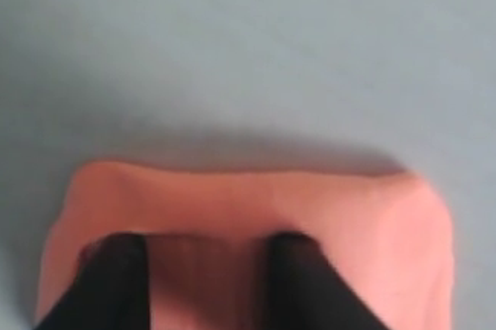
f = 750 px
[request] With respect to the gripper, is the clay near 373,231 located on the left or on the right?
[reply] right
